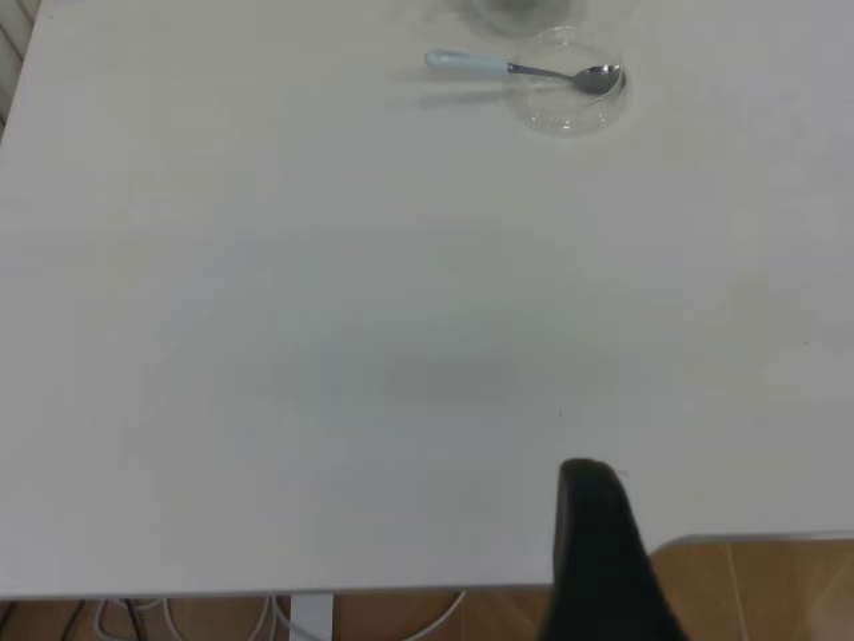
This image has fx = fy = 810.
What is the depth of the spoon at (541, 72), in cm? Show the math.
Actual size ≈ 13.8 cm
Edge pixels: (425, 62), (619, 80)
Size in the image = √((619 - 425)² + (80 - 62)²) = 195 px
Depth = focal length × actual size / size in the image = 810 × 13.8 / 195 = 57.3 cm
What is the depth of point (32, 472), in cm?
46.3
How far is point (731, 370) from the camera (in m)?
0.483
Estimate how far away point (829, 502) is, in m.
0.446
